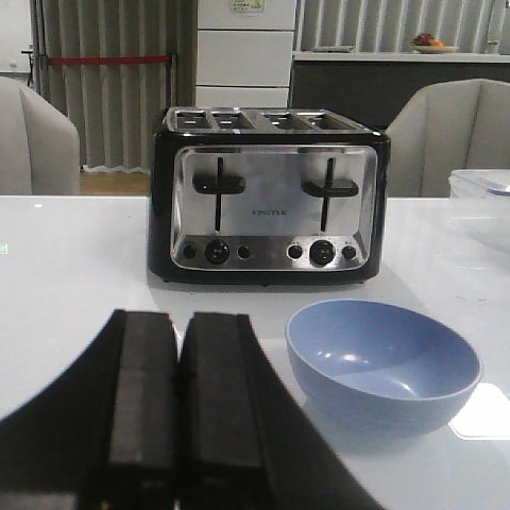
Q1. Judging by the image, which way, down or up, should the toaster go to reach the blue bowl at column 383, row 367?
A1. down

Q2. Moving the toaster horizontally to reach the blue bowl at column 383, row 367: right or left?
A2. right

Q3. Quick check: is the toaster narrow enough for fingers that open to 0.3 metres?
A3. yes

